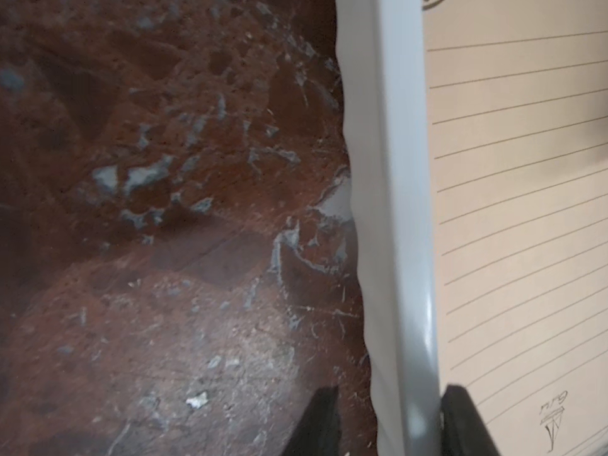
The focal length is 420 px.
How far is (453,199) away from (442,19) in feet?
0.205

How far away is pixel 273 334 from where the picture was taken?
0.156 meters

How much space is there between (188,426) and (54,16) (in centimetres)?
11.9

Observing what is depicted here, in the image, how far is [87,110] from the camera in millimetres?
123

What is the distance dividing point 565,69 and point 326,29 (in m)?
0.104

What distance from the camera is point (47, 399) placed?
0.142m

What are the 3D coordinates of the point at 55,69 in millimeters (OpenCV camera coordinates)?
(-61, -39, 118)

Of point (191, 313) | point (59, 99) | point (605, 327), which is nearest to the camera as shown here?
point (59, 99)

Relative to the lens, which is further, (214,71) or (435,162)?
(435,162)

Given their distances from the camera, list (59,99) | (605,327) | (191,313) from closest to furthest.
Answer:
1. (59,99)
2. (191,313)
3. (605,327)

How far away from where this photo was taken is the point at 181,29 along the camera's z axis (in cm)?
12.2

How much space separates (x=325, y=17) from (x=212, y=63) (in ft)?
0.122

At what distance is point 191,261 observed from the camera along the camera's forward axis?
14.1cm

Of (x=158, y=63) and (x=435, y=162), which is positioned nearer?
(x=158, y=63)

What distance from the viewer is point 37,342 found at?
0.137 meters

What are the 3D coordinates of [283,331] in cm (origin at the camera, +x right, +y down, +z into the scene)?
(-0.5, 3.2, 15.7)

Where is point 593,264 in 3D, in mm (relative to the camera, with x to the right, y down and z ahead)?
(142, 18, 188)

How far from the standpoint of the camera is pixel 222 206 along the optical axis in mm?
139

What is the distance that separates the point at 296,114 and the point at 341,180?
0.026 m

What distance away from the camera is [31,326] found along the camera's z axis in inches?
5.31

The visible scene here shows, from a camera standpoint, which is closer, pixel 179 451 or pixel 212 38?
pixel 212 38

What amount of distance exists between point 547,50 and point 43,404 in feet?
0.658

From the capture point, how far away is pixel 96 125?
124 mm
